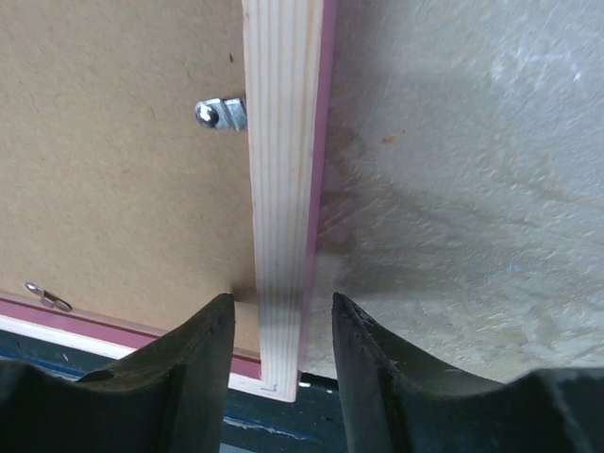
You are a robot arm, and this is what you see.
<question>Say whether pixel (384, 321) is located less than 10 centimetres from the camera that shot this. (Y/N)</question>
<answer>N.</answer>
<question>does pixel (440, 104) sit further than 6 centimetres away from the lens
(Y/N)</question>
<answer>Y.</answer>
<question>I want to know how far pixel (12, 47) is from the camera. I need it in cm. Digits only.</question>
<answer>10.4</answer>
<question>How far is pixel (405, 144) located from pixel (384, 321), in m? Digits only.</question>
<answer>0.078</answer>
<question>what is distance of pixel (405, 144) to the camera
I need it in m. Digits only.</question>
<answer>0.108</answer>
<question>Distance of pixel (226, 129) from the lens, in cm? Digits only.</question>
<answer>10.9</answer>
